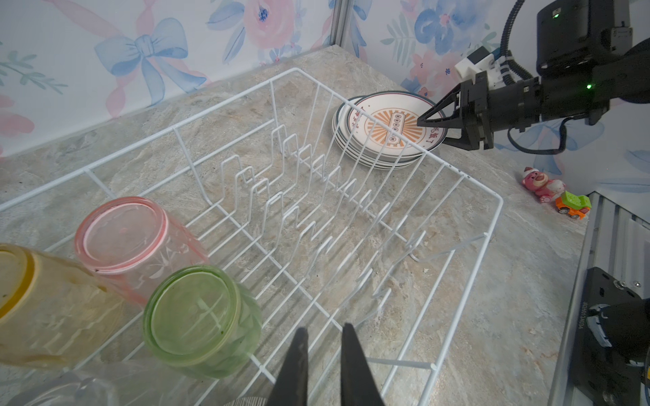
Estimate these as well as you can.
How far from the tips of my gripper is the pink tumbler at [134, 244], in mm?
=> 173
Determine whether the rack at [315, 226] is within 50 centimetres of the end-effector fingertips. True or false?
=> true
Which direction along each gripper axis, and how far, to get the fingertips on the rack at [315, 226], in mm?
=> 4 left / 86 down / 229 forward
